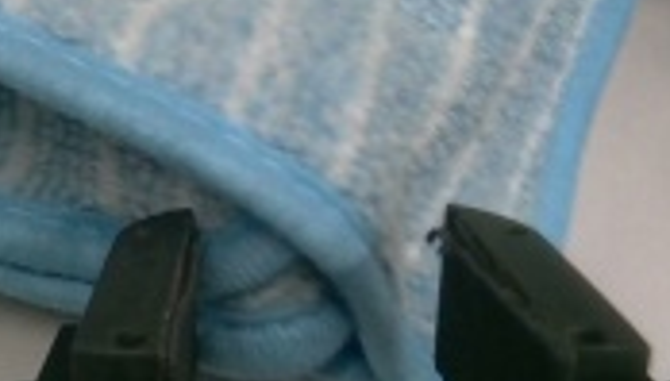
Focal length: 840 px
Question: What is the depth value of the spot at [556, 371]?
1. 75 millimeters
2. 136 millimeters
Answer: 1

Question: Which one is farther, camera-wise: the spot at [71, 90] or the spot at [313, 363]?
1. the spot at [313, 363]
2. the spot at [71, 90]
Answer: 1

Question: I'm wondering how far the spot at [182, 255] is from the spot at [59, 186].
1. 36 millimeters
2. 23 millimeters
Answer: 1

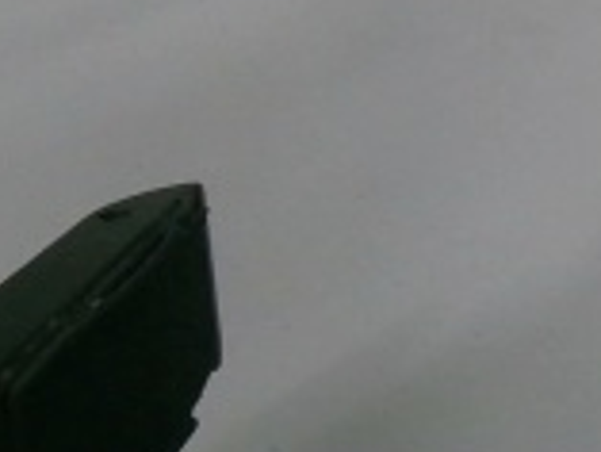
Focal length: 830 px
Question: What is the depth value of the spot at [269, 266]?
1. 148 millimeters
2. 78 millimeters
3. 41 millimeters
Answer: 1

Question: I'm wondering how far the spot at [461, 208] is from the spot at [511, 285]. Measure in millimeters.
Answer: 17 millimeters

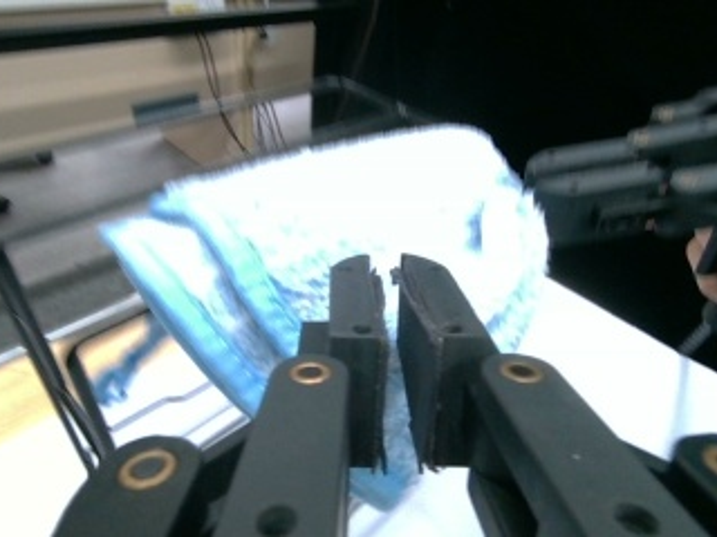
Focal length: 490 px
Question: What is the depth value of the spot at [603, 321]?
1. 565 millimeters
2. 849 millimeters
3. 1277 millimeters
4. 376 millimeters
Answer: 1

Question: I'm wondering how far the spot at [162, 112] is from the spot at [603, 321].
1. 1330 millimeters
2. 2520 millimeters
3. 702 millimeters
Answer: 1

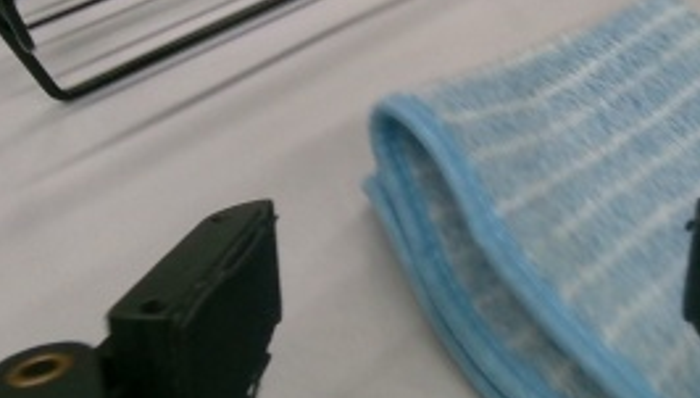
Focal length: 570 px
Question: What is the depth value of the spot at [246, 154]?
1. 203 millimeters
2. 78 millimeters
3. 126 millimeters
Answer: 1

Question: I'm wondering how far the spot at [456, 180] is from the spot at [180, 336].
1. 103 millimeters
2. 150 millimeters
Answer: 1

